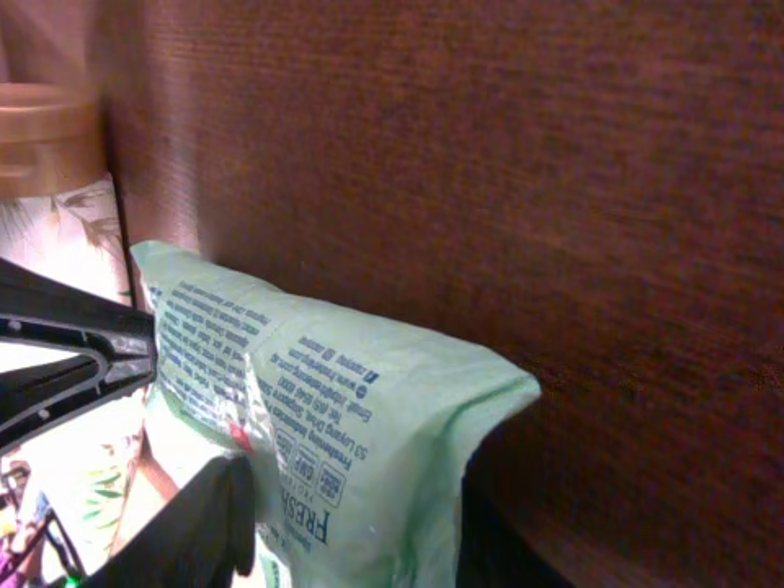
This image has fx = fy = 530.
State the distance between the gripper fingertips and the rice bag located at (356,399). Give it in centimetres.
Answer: The fingertips are 2.5 cm from the rice bag located at (356,399).
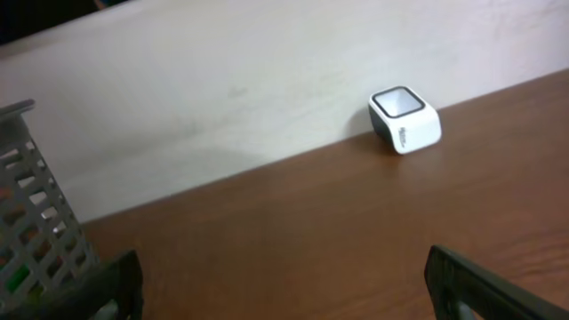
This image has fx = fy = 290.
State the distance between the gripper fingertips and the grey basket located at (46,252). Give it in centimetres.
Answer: The fingertips are 33.0 cm from the grey basket located at (46,252).
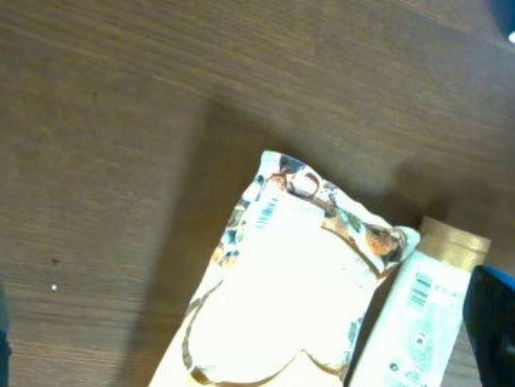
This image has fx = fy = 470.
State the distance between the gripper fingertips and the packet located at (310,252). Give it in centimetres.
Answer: The fingertips are 22.2 cm from the packet located at (310,252).
